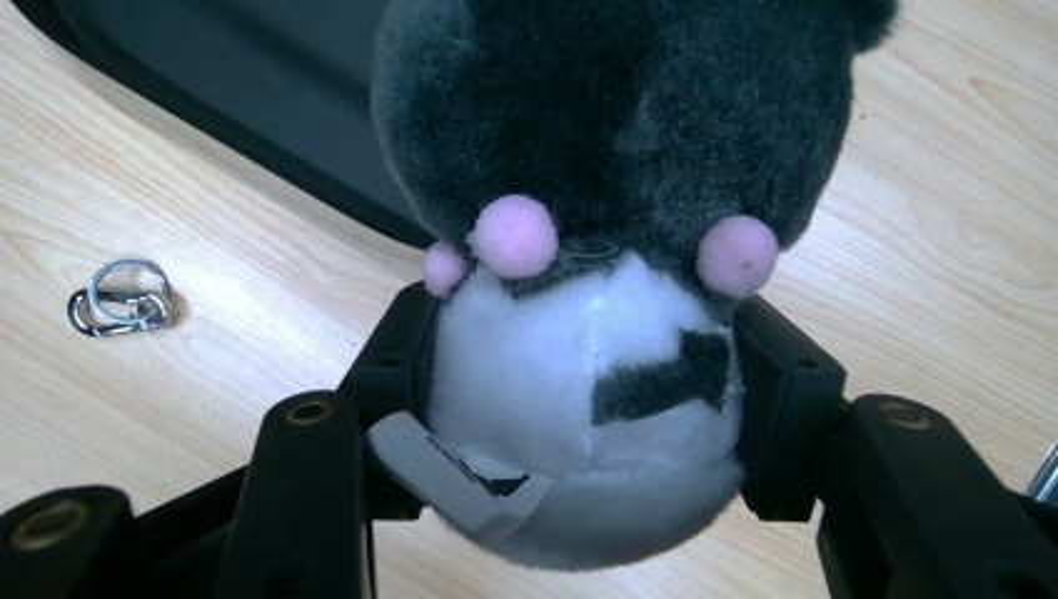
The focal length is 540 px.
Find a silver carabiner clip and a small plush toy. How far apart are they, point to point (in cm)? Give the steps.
Silver carabiner clip: at (98, 320), depth: about 25.3 cm
Small plush toy: at (612, 131), depth: about 6.7 cm
Difference in the image plane: about 21.5 cm
Depth difference = 25.3 - 6.7 = 18.6 cm
Straight-line distance = sqrt(difference in the image plane^2 + depth difference^2) = sqrt(21.5^2 + 18.6^2) = 28.4 cm
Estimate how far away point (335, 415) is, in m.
0.070
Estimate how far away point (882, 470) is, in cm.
6.1
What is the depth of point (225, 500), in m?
0.067
